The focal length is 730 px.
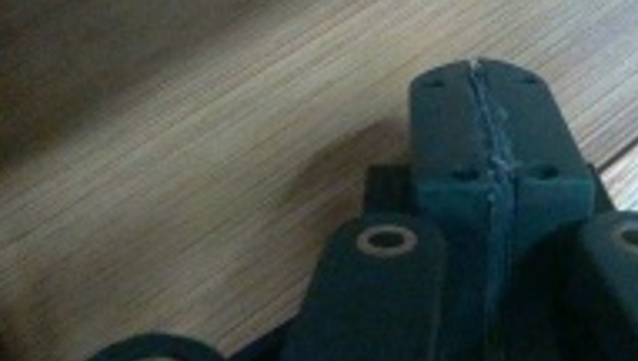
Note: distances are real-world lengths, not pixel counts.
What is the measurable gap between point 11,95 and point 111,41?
1.9cm

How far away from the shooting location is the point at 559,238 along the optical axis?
0.08 meters

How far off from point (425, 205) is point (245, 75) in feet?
0.20

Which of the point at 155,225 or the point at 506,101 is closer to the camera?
the point at 506,101

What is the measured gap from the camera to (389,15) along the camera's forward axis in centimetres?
12.9

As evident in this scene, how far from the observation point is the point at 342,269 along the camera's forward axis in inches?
2.72

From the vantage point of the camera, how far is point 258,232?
116 mm

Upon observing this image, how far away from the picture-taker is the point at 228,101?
126 millimetres

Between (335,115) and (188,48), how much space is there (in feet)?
0.10

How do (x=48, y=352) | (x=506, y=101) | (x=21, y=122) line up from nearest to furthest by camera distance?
(x=506, y=101) < (x=48, y=352) < (x=21, y=122)

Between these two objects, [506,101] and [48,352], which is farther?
[48,352]

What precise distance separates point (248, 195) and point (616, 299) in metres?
0.07

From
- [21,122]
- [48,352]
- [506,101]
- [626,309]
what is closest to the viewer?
[626,309]

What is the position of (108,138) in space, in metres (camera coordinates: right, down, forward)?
(-0.035, -0.007, 0.126)

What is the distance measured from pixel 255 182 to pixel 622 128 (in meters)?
0.06

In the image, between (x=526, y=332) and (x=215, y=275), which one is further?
(x=215, y=275)

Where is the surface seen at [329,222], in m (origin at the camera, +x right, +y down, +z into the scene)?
(0.002, 0.006, 0.115)

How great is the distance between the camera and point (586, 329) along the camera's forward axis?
0.07 m

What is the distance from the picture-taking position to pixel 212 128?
124 millimetres

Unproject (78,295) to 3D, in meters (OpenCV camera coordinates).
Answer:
(-0.035, 0.017, 0.116)

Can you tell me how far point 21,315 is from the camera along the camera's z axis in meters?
0.12

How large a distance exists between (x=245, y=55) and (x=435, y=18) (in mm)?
35

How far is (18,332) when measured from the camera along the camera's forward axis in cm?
11.1
